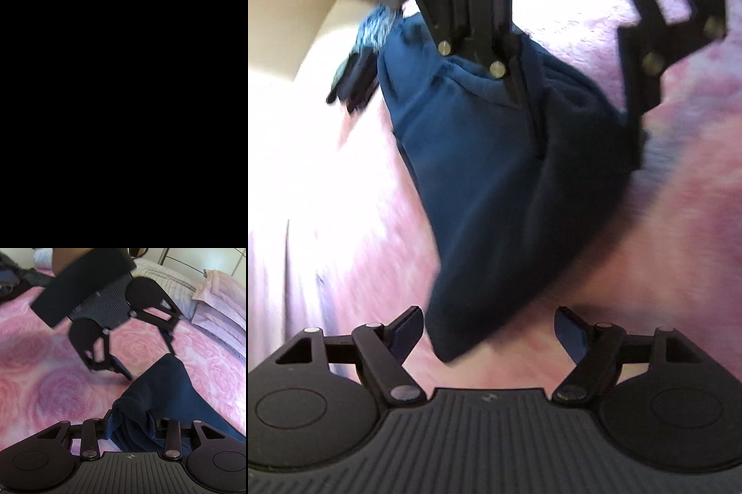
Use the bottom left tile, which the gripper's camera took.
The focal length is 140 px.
Is the spot at pixel column 159, row 280 or the pink rose-patterned bedspread at column 36, row 390 the nearer one?
pink rose-patterned bedspread at column 36, row 390
Looking from the camera, how much further away is the grey striped pillow at column 169, row 282 than the spot at pixel column 46, row 386? Use inches.
12
Which one's nearer, the spot at pixel column 176, row 442 or the spot at pixel column 16, row 417?
spot at pixel column 176, row 442
Estimate the distance from the camera to the spot at pixel column 46, row 332. Use inches.
11
If I'm looking through this camera, how far away is the spot at pixel column 231, row 400? Use inches.
12
So how far away from us is the spot at pixel column 152, row 287 in this picture? Use inches.
7
